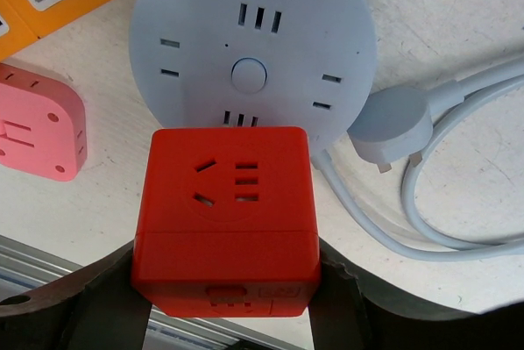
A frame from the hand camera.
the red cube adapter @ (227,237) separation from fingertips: 4.2 cm
